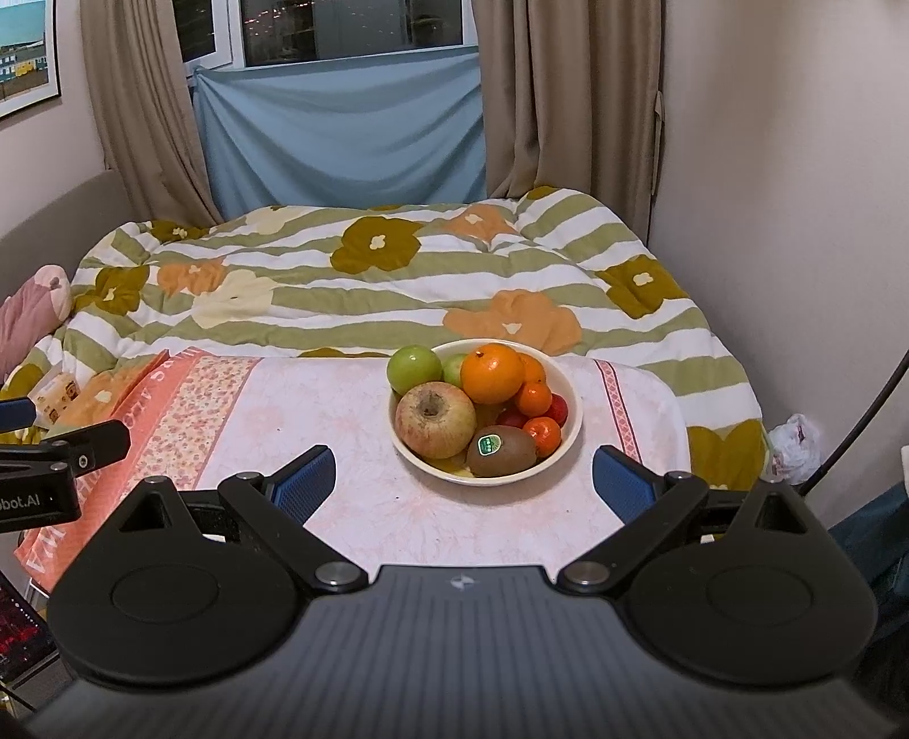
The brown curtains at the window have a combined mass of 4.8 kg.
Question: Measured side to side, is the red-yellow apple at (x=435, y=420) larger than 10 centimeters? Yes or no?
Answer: no

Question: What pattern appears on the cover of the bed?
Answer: The bed cover has green and white stripes overlaid with large flowers.

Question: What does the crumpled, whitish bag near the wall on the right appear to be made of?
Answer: Thin plastic

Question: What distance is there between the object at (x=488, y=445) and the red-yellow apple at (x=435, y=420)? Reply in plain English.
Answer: From the object at (x=488, y=445) to the red-yellow apple at (x=435, y=420) it is 5.2 centimeters.

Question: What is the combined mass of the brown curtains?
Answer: 4.8 kg

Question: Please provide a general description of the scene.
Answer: The view shows a bedroom in which a cloth-covered surface holding a bowl of assorted fruit stands in front of a bed. Behind the bed is a window with curtains, and the dark parts of a gripper occupy the foreground.

